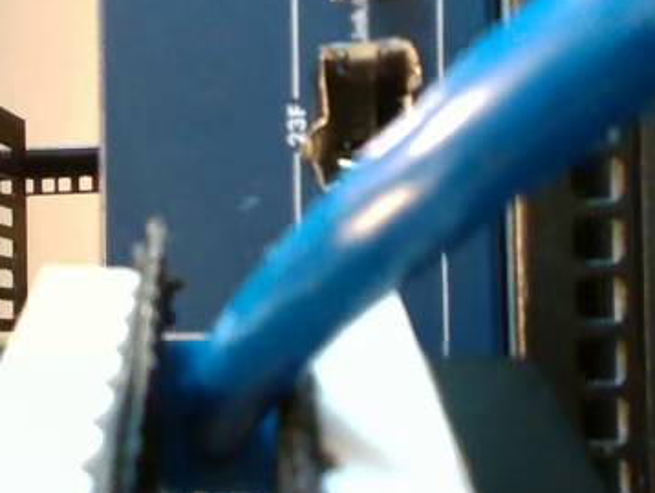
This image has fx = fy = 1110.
1. Tell me how far it is between pixel (165, 191) and the blue switch at (198, 90). Report lengths in mm.
about 13 mm
2. Tell me how far it is between pixel (152, 57) and pixel (374, 76). Report lengths in mm.
about 28 mm
3. Tell me how far it is between pixel (414, 13) and pixel (354, 371). Report lengths in mm.
about 63 mm
4. Tell me how far it is between pixel (46, 328) and pixel (540, 226). Report lengths in mm.
about 60 mm
